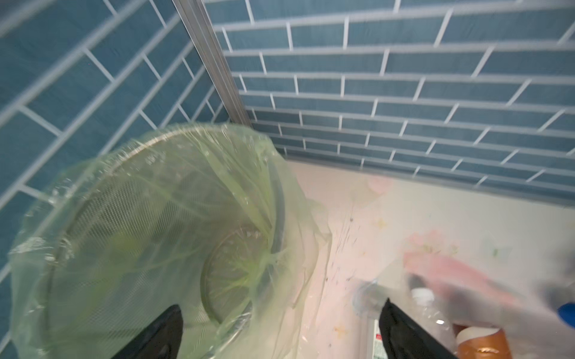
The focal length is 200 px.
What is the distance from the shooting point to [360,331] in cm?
36.3

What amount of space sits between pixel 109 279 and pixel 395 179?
583 millimetres

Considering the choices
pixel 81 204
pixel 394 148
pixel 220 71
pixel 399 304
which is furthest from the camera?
pixel 394 148

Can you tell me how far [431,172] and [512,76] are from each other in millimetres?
229

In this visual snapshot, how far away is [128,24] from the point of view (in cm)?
27.5

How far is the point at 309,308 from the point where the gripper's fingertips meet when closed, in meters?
0.346

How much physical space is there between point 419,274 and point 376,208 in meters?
0.144

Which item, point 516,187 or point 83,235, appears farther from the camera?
point 516,187

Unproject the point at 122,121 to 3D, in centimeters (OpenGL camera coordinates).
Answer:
(-22.5, 10.1, -28.8)

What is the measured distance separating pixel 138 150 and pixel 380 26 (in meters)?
0.374

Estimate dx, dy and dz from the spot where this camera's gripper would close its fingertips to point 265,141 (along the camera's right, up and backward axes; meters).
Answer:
(-0.017, 0.110, -0.141)

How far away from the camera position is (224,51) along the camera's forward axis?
40.7 cm

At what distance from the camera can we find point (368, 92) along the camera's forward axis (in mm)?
373

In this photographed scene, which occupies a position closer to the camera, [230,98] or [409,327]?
[409,327]

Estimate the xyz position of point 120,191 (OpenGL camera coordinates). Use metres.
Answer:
(-0.228, 0.006, -0.288)

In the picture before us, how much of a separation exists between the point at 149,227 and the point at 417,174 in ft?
1.954

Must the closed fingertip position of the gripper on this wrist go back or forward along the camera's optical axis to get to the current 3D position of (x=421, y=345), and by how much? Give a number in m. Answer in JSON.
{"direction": "back", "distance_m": 0.027}

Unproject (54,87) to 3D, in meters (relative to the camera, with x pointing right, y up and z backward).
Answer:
(-0.247, 0.112, -0.221)

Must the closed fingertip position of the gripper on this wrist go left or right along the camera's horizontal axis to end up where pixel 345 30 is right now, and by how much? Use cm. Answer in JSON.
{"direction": "right", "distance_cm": 10.0}

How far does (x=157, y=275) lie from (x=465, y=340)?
1.712 feet

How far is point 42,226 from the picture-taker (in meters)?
0.231

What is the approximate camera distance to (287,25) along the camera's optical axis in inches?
12.95

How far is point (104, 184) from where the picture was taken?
0.272m

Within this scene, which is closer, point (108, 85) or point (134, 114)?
point (108, 85)

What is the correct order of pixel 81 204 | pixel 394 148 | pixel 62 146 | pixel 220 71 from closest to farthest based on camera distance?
1. pixel 62 146
2. pixel 81 204
3. pixel 220 71
4. pixel 394 148

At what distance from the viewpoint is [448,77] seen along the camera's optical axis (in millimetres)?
309

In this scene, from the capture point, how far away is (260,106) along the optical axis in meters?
0.500
